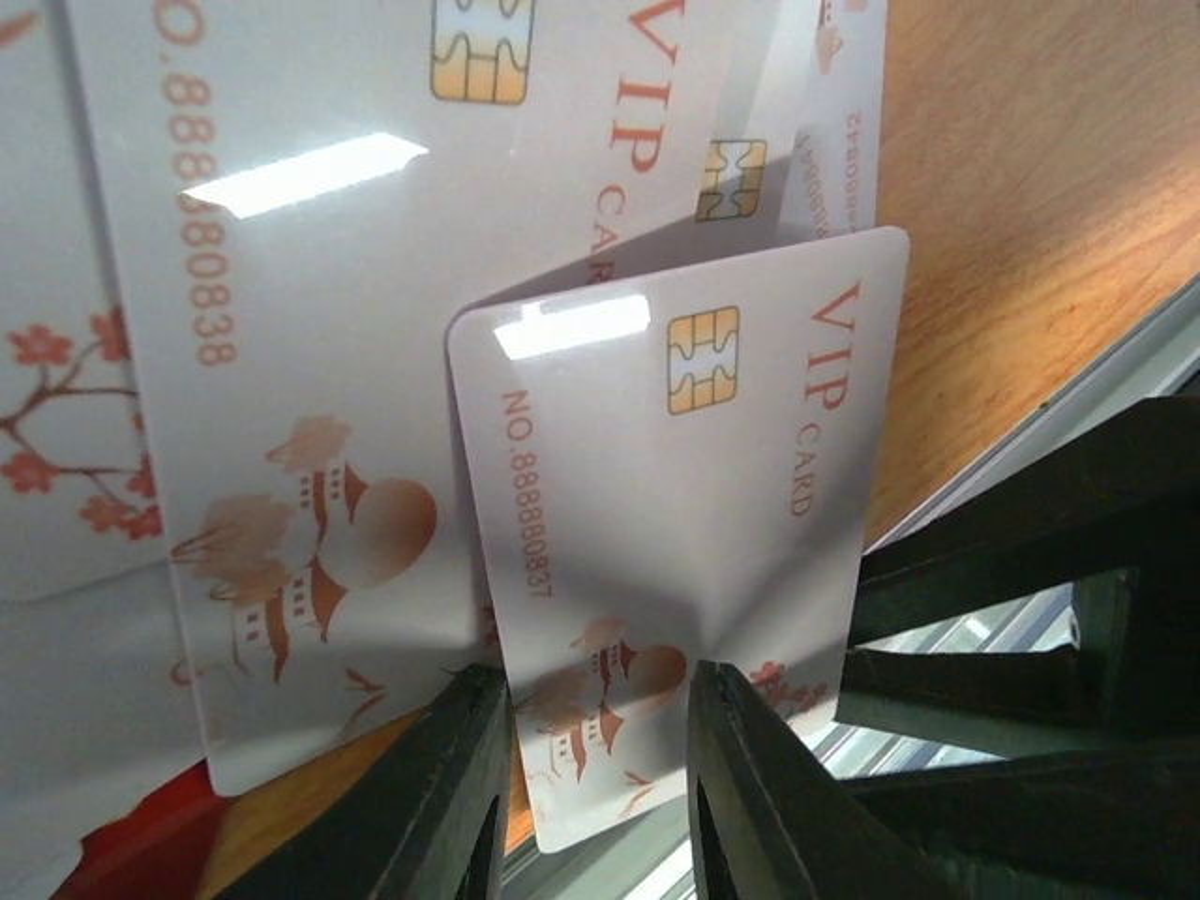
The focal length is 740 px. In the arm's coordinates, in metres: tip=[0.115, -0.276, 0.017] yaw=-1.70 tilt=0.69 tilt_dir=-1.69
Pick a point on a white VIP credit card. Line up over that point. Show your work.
White VIP credit card: at (672, 430)
Where the gripper would land: (589, 695)
Error right in the picture ≈ 0.008 m
Error up in the picture ≈ 0.037 m
Picture right, in the arm's axes = (cos(yaw), sin(yaw)) = (cos(-1.70), sin(-1.70)) = (-0.129, -0.992)
Picture up, in the arm's axes = (-sin(yaw), cos(yaw)) = (0.992, -0.129)
Move = error right · picture right + error up · picture up = 0.008 · (-0.129, -0.992) + 0.037 · (0.992, -0.129) = (0.036, -0.013) m
Target = tip + move = (0.115, -0.276) + (0.036, -0.013) = (0.151, -0.289) m
Length of the move = √(0.036² + (-0.013)²) = 0.038 m
Already lined up (within 0.02 m)? 0.038 ≥ 0.02, so no
